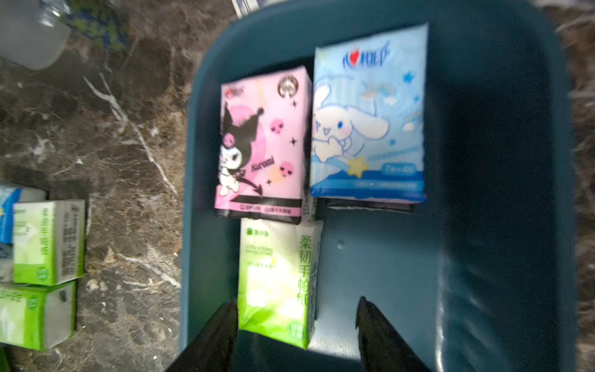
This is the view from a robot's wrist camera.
How distant is the storage box seen at x=386, y=273 from the gripper fingertips?
~8.4 cm

Closer to the jaws, the green pack seen at x=276, y=276 or is it the blue pack seen at x=366, y=122?
the green pack

Relative to the TCP, is the pink cartoon pack seen at x=261, y=144 off to the right? Return a boolean.
false

In the camera on the hand, the pink cartoon pack seen at x=261, y=144 is how much up or down from the gripper center line?
5.9 cm up

What is the depth value of the pink cartoon pack seen at x=261, y=144?
~11.0 cm

